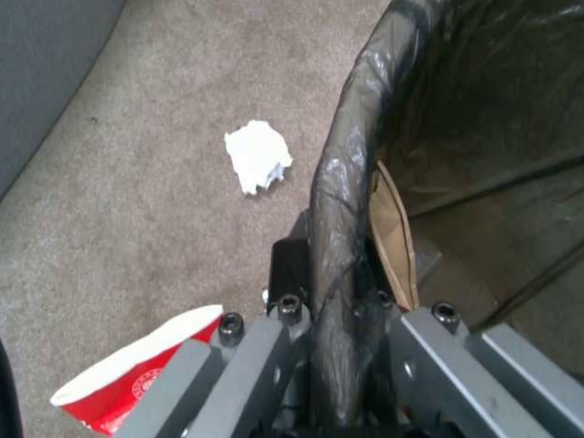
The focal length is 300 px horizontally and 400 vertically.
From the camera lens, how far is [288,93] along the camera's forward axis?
0.58 m

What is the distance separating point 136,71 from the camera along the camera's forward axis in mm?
562

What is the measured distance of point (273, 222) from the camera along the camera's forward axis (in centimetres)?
47.1

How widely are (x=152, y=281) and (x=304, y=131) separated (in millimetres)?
312

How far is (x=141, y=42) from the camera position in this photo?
0.59 metres

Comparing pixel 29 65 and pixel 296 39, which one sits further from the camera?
pixel 296 39

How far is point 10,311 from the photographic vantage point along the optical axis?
388 mm

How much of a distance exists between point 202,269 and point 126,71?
13.32 inches

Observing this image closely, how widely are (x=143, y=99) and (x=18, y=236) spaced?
0.809ft

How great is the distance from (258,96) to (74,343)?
1.341ft

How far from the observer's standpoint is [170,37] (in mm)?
608

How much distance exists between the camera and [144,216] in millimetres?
459

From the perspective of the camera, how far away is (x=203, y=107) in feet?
1.79

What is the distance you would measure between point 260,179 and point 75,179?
0.29 metres

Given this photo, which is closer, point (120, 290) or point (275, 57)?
point (120, 290)

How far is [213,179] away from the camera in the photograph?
492 mm

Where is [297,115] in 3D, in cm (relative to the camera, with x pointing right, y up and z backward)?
(1.0, 14.4, -55.8)

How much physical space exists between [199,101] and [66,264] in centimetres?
28.7

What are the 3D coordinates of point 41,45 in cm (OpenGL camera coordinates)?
(-36.9, 19.2, -44.0)

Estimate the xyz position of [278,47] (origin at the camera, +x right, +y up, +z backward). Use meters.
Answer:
(-0.027, 0.269, -0.629)

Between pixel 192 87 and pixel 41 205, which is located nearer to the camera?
pixel 41 205
